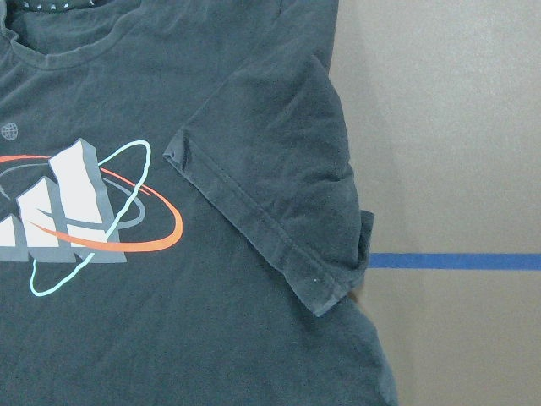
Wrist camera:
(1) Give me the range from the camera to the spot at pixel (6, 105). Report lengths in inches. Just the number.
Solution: 15.3
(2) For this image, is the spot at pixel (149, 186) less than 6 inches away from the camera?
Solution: No.
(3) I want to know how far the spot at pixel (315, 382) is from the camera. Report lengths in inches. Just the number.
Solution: 9.9
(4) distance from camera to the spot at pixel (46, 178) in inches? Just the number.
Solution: 14.2
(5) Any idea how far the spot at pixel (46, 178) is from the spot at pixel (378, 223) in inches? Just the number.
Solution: 11.8
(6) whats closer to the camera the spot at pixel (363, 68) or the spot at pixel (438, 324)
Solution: spot at pixel (438, 324)
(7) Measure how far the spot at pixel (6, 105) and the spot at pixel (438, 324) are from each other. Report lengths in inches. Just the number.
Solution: 17.0
